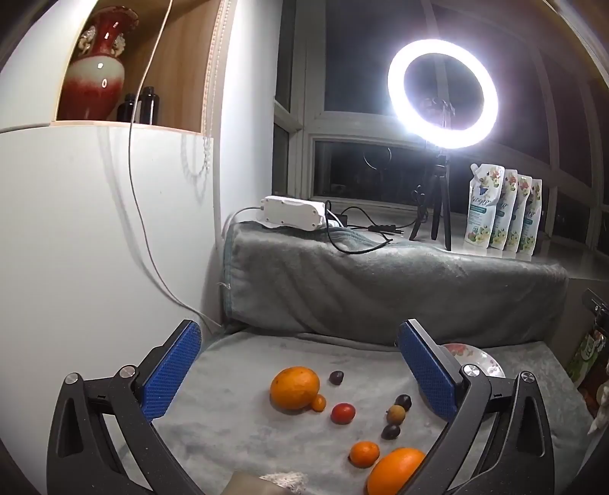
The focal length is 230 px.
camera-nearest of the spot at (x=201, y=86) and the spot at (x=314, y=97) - The spot at (x=201, y=86)
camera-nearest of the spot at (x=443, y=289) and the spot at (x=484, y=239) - The spot at (x=443, y=289)
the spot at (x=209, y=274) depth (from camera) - 431mm
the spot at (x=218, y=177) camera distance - 411mm
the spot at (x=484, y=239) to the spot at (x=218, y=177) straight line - 657mm
